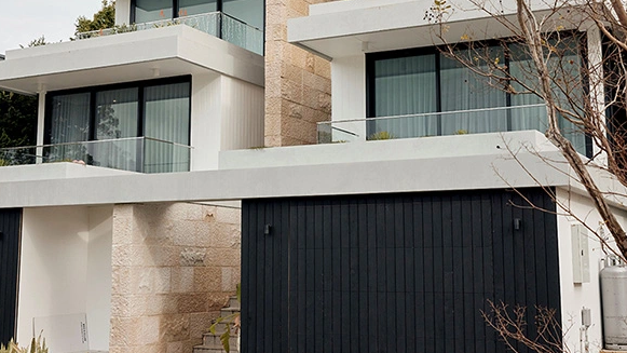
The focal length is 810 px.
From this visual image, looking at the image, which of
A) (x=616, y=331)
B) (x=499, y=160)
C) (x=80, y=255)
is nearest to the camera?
(x=499, y=160)

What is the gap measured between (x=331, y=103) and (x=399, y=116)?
2316 mm

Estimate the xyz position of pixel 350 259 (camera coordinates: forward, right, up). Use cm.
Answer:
(1242, 56, -128)

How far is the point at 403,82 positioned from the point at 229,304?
19.1 ft

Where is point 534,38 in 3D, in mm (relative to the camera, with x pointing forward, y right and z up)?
(5490, 1496, 935)

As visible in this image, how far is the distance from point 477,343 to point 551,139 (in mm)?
6611

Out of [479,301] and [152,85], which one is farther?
[152,85]

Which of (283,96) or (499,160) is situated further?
(283,96)

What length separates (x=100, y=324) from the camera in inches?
667

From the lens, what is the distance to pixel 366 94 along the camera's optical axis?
55.9 ft

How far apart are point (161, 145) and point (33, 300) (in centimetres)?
412

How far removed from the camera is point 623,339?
1383 centimetres

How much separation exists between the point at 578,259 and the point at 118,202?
779 centimetres

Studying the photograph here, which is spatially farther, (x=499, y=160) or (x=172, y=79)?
(x=172, y=79)

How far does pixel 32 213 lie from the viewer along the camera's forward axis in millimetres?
15523

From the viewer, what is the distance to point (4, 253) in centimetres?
1536

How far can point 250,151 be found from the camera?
15.2m

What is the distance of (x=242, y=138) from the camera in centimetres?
1870

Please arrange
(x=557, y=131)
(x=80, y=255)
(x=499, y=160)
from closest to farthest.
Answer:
(x=557, y=131) → (x=499, y=160) → (x=80, y=255)

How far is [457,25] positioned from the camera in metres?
15.6

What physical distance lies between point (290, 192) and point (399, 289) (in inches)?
90.6

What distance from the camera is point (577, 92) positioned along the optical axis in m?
14.5

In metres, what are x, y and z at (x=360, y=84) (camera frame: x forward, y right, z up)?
(17.17, 1.01, 1.95)
